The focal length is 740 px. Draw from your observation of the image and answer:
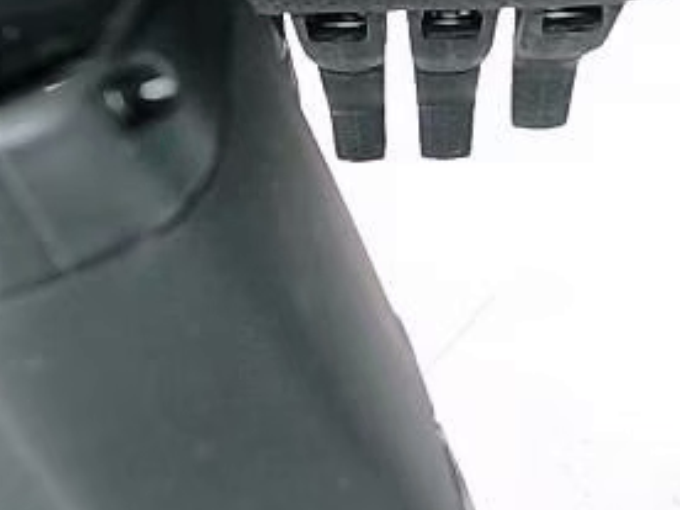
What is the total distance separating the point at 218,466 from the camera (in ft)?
0.212

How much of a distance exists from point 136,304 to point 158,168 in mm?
11

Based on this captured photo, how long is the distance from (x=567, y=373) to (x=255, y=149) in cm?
54.1

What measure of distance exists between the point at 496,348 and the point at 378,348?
538mm

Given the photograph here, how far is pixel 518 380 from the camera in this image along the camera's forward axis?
1.907 feet

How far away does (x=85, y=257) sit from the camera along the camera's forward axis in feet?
0.182

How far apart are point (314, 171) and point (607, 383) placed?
0.529m

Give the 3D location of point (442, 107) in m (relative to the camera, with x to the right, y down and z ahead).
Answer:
(0.021, -0.031, 0.152)

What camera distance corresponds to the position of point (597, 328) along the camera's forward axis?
0.552 meters

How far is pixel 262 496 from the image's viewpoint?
6.7 cm

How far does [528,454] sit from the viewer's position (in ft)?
1.877

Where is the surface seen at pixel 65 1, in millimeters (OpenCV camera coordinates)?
(-20, -19, 54)

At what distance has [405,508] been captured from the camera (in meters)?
0.072

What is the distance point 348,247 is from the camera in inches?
2.77

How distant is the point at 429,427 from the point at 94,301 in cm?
4.0

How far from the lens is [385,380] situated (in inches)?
2.87

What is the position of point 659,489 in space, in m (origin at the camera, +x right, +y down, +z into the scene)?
(0.226, 0.165, 0.524)
